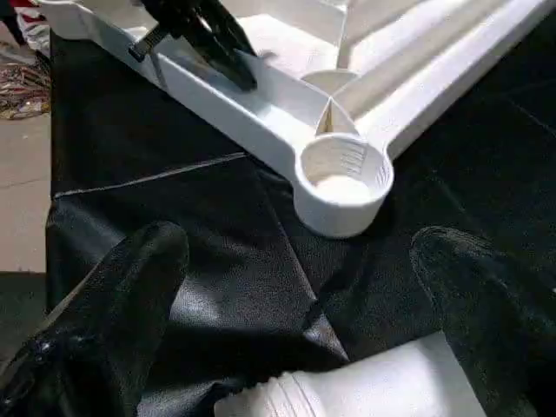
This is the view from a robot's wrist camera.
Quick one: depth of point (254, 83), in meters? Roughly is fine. Around 0.31 meters
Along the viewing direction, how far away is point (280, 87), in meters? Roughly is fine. Around 0.30 meters
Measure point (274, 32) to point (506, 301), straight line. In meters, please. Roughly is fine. Around 0.39 meters
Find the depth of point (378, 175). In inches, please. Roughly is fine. Around 9 inches
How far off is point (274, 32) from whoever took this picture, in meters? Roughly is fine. Around 0.38 meters
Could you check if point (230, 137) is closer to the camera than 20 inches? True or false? True
